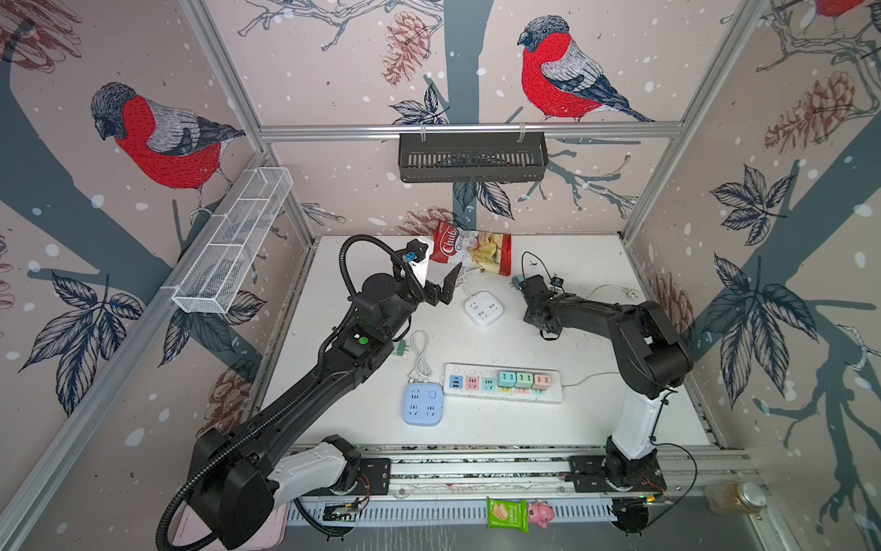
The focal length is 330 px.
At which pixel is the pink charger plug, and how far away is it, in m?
(542, 381), 0.818 m
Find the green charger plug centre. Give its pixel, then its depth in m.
(524, 380), 0.818 m
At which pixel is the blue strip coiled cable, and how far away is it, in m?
(423, 369), 0.903 m
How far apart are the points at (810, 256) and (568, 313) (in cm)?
43.1
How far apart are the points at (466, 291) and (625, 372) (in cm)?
57.8
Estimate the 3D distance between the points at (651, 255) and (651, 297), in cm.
14.2
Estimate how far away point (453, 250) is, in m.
1.121
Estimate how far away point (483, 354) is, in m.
0.943
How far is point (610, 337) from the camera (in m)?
0.545
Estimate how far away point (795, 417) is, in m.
0.654
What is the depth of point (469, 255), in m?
1.121
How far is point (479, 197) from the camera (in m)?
1.161
